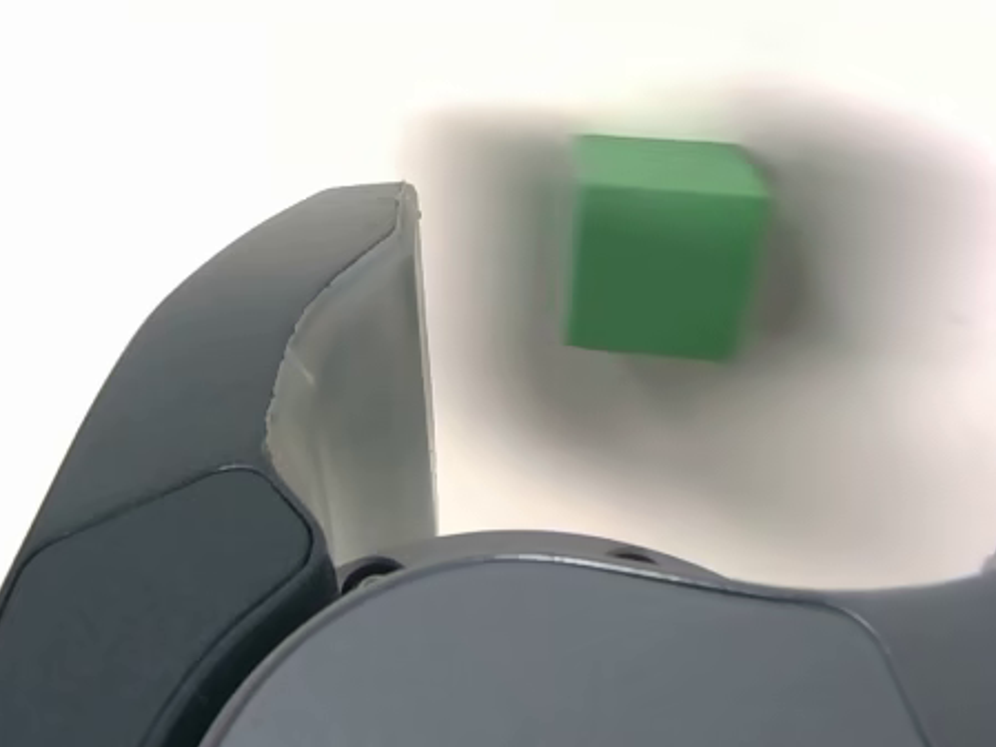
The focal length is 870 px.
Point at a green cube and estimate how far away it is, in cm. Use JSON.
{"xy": [671, 213], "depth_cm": 18.1}
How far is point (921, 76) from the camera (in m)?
0.199
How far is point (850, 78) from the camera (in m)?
0.202
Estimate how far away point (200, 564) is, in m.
0.067
